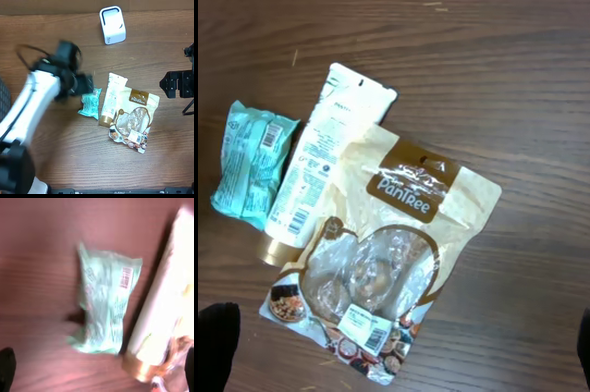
forward distance from the fingertips along the tool axis to the pouch located at (387, 256): 21 cm.
forward distance from the fingertips along the tool axis to the white barcode label located at (362, 325): 18 cm.
the white barcode label located at (362, 325) up/down from approach axis (gripper frame): Down by 18 cm.
